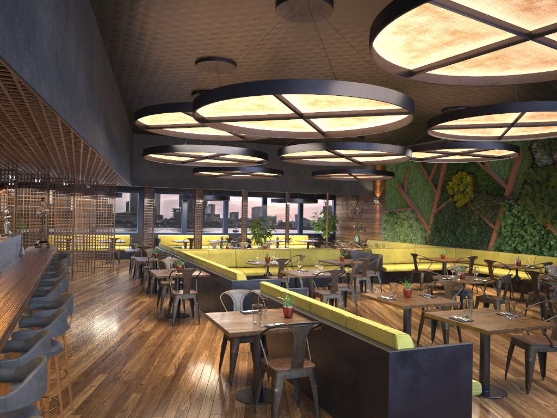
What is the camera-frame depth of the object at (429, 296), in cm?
636.1
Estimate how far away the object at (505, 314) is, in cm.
516.8
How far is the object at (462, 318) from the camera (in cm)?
494.3
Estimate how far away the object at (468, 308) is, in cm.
505.2
